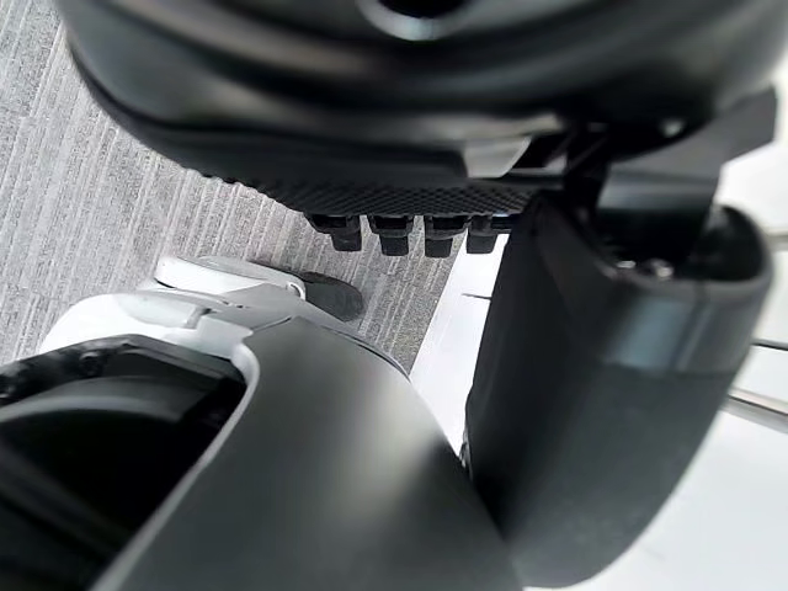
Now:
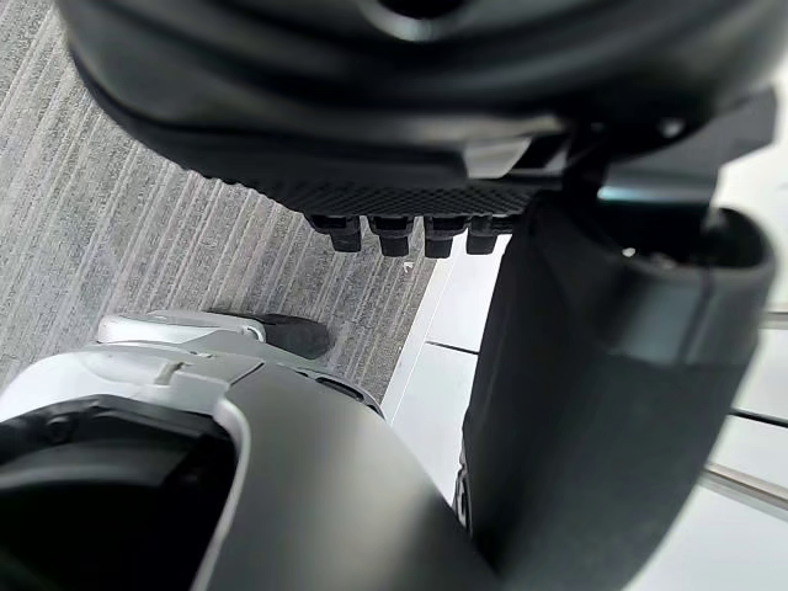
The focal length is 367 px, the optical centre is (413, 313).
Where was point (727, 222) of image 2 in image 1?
on the gripper
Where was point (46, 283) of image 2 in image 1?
[102, 238]
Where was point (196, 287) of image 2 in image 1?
[238, 240]
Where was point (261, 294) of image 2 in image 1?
[299, 247]
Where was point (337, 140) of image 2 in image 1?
on the gripper
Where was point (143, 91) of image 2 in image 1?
on the gripper
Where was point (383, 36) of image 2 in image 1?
on the gripper
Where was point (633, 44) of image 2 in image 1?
on the gripper
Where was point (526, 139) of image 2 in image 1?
on the gripper
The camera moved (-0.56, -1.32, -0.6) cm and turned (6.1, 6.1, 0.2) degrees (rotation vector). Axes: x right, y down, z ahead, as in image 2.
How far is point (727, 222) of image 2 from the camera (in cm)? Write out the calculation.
In image 1: it moves with the camera, so can't triangulate
Depth by eye ≈ 5.0 cm
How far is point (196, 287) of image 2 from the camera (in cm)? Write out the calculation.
In image 1: (238, 240)
Lens distortion: small
With the camera's turn undone = (238, 240) rotated by (-6.1, -6.1, -0.2) degrees = (190, 278)
Shift in y = 278 - 287 = -9 px, too small to triangulate
Depth by eye ≈ 54.7 cm
